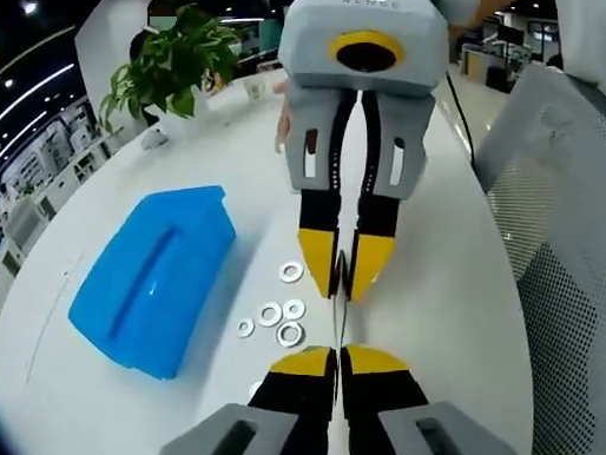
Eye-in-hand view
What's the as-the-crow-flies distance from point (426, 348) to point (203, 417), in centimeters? 15.3 centimeters
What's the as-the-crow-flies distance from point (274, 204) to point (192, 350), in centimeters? 16.7 centimeters
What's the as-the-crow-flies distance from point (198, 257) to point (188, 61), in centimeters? 48.7 centimeters
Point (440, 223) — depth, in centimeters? 19.6 centimeters
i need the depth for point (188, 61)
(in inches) 16.4 inches
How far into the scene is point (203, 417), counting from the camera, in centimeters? 11.9 centimeters
